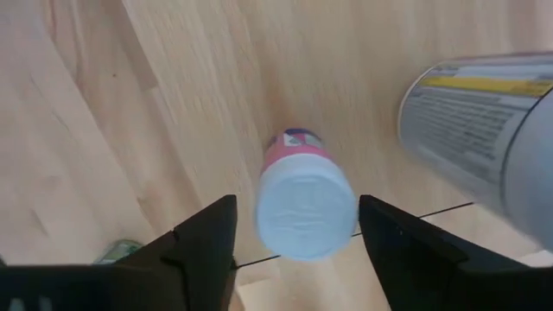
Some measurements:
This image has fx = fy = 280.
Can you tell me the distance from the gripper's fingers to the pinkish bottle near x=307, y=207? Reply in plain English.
My estimate: 0.4 inches.
